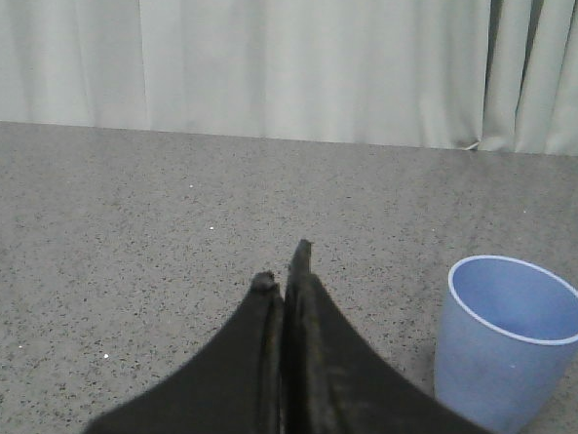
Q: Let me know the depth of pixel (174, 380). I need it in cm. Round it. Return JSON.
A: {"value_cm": 7}
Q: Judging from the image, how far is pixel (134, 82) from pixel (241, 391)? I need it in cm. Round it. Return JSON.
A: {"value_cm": 73}
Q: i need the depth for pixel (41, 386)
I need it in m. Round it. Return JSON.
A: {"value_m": 0.34}
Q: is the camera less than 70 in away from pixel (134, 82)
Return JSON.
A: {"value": true}
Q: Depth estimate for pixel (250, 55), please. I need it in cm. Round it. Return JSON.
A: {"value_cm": 70}
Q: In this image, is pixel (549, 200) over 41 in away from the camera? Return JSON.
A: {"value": false}
